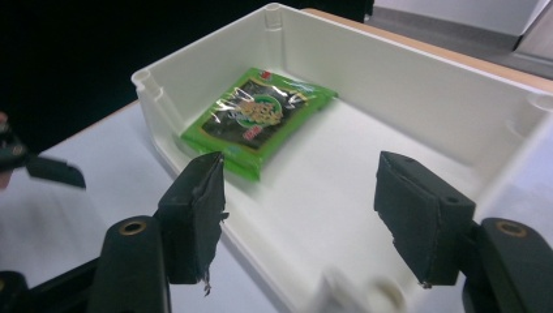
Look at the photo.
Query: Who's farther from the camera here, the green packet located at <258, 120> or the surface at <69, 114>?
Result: The surface at <69, 114>
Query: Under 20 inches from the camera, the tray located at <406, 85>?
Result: Yes
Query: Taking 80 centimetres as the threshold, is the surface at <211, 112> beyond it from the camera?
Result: No
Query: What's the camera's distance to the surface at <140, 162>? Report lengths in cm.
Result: Around 31.0 centimetres
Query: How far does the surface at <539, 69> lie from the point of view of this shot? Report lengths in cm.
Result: Around 120.2 centimetres
